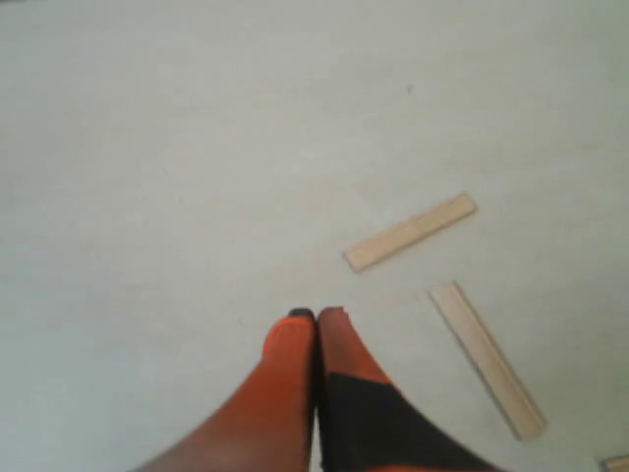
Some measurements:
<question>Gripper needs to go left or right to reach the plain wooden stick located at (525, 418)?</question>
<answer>Right.</answer>
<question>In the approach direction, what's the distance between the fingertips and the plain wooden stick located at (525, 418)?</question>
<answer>The plain wooden stick located at (525, 418): 15.3 centimetres.</answer>
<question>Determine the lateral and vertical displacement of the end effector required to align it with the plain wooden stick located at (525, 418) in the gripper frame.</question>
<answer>Move the gripper 13.8 centimetres to the right and 16.6 centimetres down.</answer>
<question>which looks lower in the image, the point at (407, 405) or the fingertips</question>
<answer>The point at (407, 405) is lower in the image.</answer>
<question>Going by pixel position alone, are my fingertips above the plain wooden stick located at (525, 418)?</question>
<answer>Yes.</answer>
